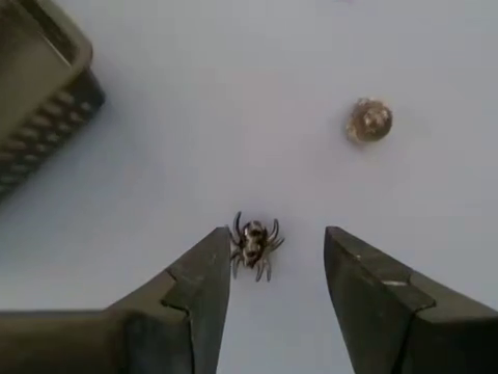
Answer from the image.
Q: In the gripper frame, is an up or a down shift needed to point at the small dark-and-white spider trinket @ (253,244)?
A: Down.
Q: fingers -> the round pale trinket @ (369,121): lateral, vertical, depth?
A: 0.046 meters to the right, 0.029 meters up, 0.061 meters forward.
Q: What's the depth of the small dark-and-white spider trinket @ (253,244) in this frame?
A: ~0.162 meters.
